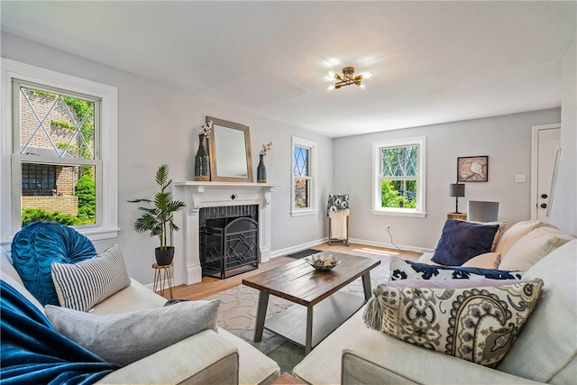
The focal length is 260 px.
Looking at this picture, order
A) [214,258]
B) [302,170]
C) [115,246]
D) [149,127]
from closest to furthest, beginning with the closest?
[115,246] → [149,127] → [214,258] → [302,170]

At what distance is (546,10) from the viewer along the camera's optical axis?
171cm

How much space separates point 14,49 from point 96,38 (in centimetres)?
64

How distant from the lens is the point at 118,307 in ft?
5.01

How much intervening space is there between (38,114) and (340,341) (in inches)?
116

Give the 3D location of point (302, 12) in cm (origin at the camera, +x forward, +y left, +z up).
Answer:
(174, -9, 119)

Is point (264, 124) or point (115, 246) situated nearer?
point (115, 246)

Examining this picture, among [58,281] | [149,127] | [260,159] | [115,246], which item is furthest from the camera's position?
[260,159]

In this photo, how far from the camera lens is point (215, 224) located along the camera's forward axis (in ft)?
11.8

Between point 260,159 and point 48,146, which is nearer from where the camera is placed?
point 48,146

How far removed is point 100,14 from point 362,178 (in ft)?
15.4

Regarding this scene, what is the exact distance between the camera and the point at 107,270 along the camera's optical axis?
1645 millimetres

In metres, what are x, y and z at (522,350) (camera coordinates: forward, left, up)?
(0.80, -0.72, -0.48)

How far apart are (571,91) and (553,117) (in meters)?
2.17

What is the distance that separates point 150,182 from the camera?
286 centimetres

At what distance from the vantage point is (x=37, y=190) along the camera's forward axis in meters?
2.25

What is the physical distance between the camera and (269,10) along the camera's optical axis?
172 cm

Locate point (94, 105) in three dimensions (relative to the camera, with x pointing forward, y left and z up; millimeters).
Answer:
(2564, 1900, 855)

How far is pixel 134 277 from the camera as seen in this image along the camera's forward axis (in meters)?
2.76

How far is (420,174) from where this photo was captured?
4781 mm

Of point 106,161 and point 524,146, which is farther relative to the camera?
point 524,146

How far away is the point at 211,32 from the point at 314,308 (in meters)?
2.37

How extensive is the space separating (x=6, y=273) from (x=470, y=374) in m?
1.87
